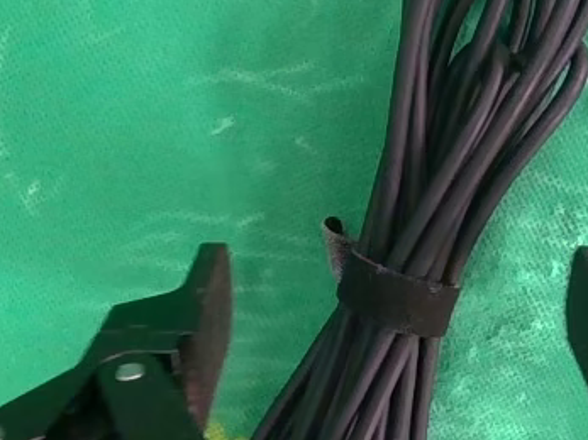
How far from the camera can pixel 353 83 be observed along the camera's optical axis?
6.67 inches

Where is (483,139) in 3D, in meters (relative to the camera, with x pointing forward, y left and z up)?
(0.152, -0.040, 0.017)

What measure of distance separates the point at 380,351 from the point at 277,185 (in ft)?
0.152

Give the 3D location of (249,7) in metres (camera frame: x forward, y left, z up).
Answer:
(0.168, 0.009, 0.047)

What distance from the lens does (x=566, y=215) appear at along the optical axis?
172mm

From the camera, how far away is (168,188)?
0.177 metres

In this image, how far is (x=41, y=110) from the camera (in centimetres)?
17.5

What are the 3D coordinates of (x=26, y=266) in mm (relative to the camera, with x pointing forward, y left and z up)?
(183, 64, -11)

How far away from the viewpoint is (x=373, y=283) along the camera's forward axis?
0.506ft

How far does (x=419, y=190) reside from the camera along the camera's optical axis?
15.6 cm

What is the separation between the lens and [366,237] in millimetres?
161

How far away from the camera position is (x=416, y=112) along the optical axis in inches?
6.02

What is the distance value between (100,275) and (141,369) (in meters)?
0.072

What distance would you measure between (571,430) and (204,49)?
0.429ft

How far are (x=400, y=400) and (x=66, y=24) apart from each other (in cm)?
11.3

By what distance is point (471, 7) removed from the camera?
0.158m

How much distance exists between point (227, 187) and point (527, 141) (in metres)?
0.069

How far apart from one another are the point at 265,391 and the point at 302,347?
0.015 meters
